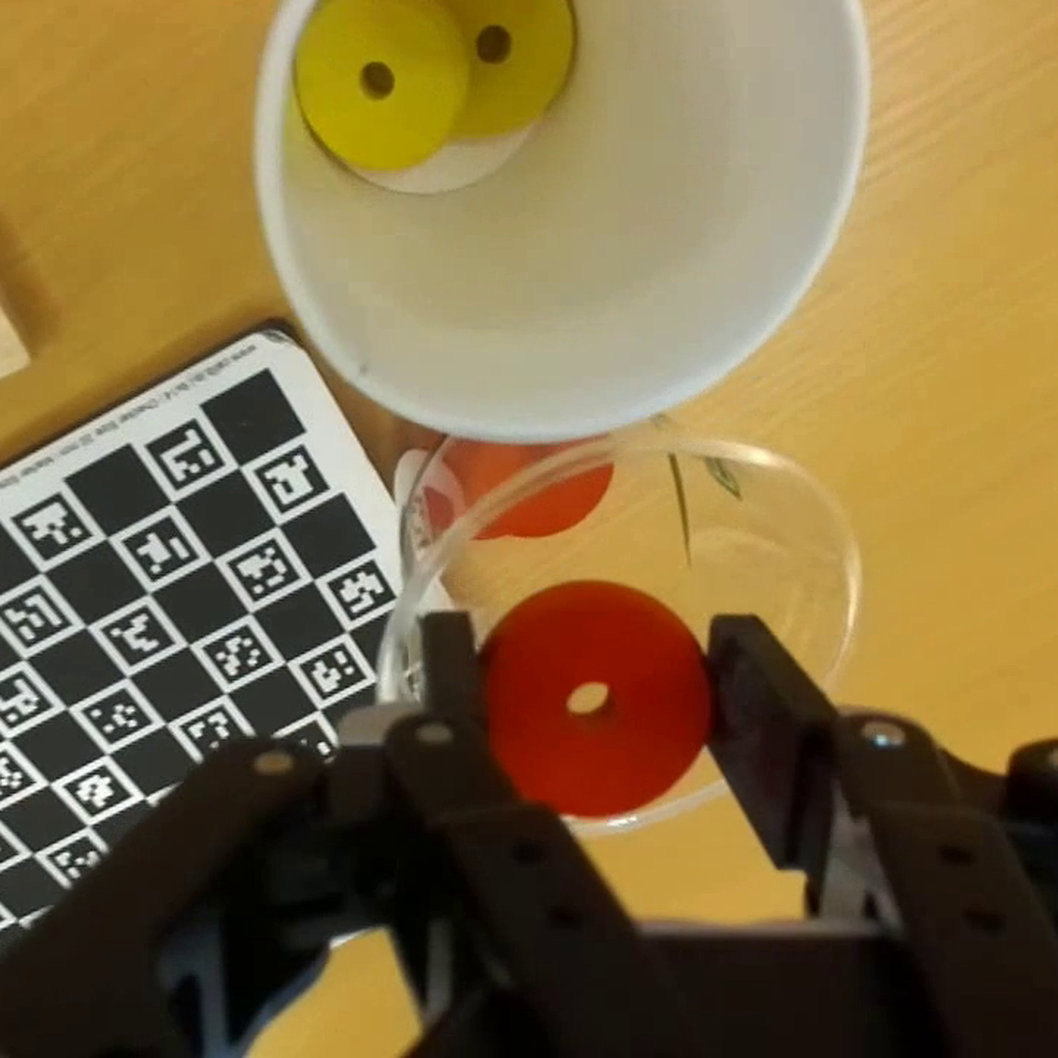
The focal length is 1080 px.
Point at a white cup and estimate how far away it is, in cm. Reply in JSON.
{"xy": [632, 294], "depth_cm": 20.3}
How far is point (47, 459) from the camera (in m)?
0.271
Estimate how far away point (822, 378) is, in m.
0.307
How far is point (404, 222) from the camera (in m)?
0.244
